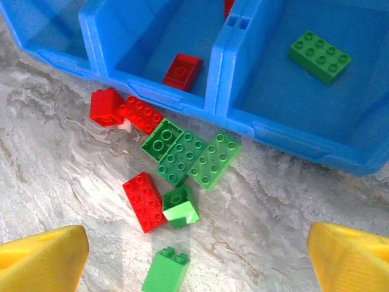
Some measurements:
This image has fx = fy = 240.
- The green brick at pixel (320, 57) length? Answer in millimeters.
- 64 millimeters
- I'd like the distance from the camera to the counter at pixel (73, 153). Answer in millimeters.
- 330 millimeters
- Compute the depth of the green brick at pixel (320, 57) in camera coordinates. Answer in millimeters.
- 273 millimeters
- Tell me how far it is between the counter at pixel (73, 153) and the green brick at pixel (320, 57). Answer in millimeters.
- 339 millimeters
